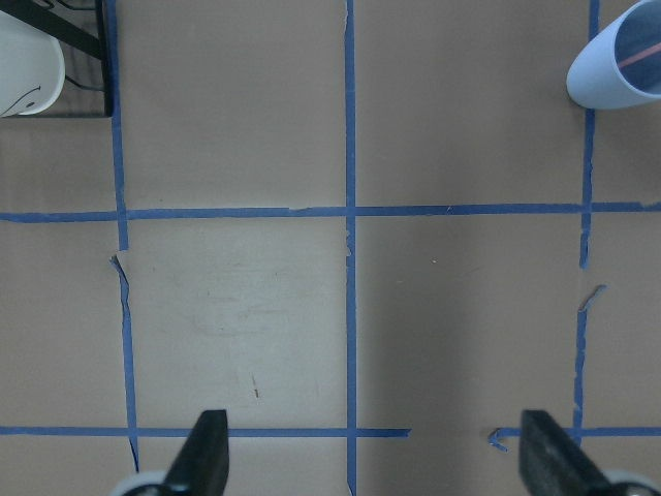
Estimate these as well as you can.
**offset fingertips→the cup located at (616, 71), gripper frame, all three axes**
Right 21.1 cm, up 17.3 cm, forward 24.2 cm.

